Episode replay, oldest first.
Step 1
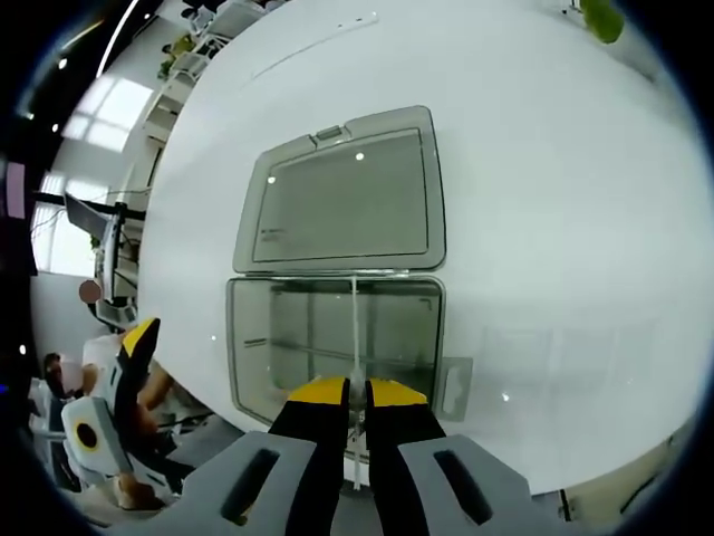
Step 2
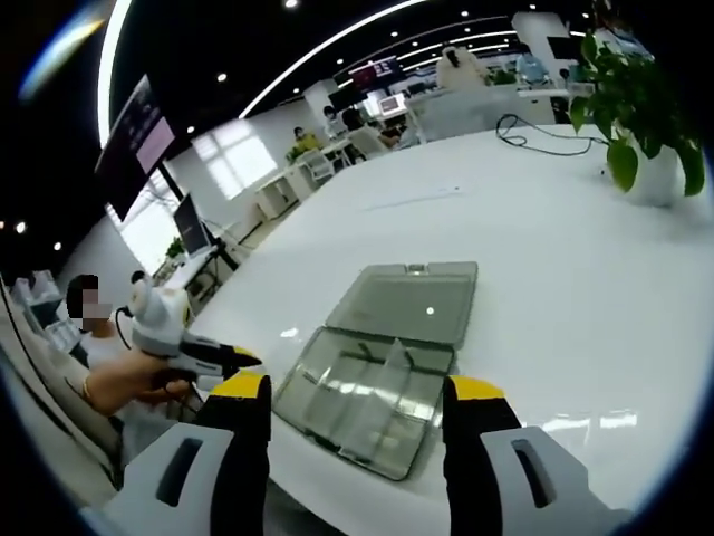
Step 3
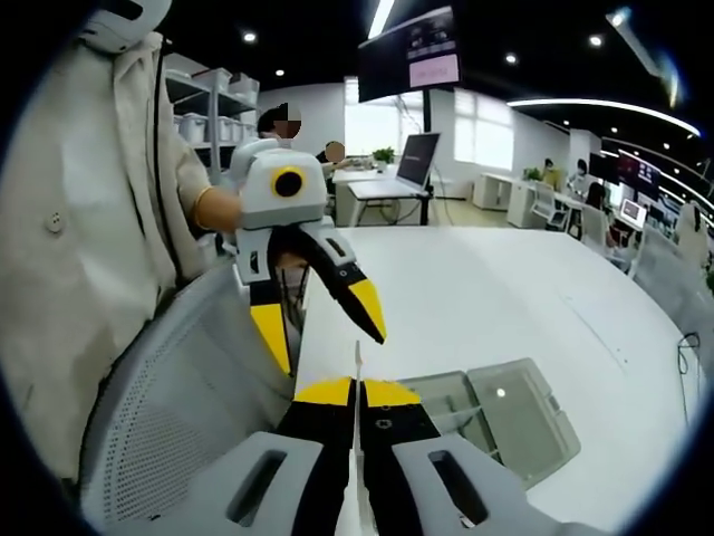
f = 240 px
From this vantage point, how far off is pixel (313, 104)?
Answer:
Roughly 386 cm.
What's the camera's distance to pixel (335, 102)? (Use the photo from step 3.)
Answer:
The depth is 385 cm.
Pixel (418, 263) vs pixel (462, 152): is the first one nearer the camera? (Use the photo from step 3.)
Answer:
Yes.
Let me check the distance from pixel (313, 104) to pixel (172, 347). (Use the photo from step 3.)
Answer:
Around 514 cm.
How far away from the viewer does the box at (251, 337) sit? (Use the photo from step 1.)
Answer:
I'd estimate 19 cm.
